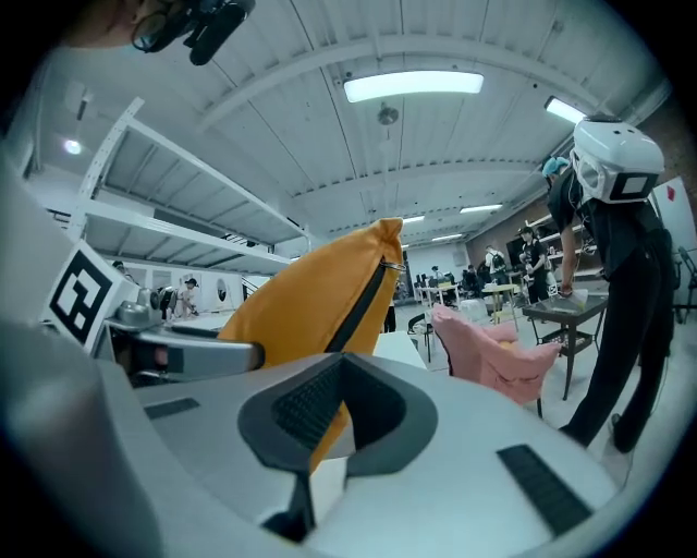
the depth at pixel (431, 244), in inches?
Looks like 187.4 inches.
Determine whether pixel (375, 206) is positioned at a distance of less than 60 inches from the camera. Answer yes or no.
no
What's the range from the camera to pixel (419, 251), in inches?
The camera is 190.1 inches from pixel (419, 251).
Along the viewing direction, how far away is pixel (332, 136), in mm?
Estimated at 1663 millimeters.
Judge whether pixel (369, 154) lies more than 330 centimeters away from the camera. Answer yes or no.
no
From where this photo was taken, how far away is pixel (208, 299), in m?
Looks like 3.490 meters.
